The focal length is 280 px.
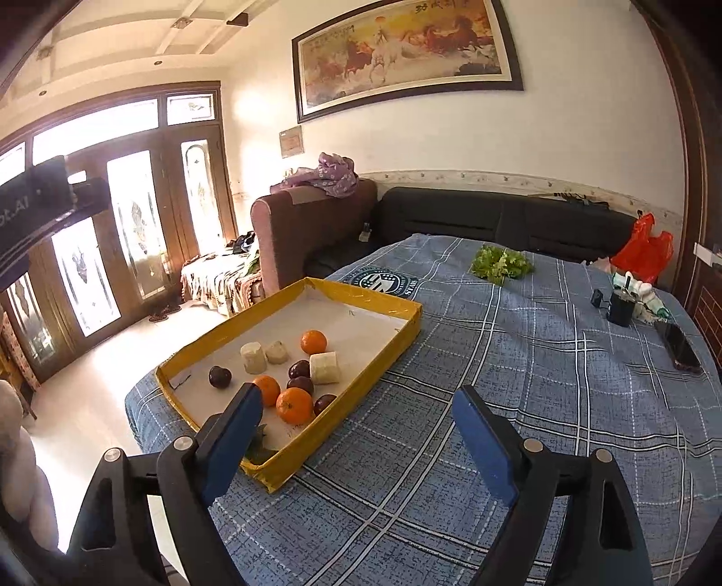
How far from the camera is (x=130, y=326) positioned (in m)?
2.231

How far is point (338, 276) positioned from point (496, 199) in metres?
1.278

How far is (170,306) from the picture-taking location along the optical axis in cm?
250.1

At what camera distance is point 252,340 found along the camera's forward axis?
1.309 ft

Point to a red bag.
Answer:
[645, 250]

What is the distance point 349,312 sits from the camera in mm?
461

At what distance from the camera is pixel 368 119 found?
68.65 inches

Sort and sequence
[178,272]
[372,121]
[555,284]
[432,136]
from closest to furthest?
[555,284], [432,136], [372,121], [178,272]

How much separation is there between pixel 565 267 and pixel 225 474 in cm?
76.9

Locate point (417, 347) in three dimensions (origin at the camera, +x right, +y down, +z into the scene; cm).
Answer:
(8.2, 4.9, 36.8)

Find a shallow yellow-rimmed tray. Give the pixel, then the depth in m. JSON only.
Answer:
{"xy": [384, 300], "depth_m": 0.426}

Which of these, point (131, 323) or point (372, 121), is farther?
point (131, 323)

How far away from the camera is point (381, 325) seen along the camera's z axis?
16.61 inches

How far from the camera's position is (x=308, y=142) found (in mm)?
2137

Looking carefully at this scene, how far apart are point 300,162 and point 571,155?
7.300ft

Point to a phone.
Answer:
[682,347]

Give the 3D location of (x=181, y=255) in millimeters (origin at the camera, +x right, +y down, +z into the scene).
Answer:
(-1990, -637, 2654)

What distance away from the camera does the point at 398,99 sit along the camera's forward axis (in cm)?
154.1

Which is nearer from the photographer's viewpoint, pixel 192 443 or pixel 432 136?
pixel 192 443

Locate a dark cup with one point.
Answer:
(623, 309)

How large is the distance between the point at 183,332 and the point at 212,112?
266.4cm
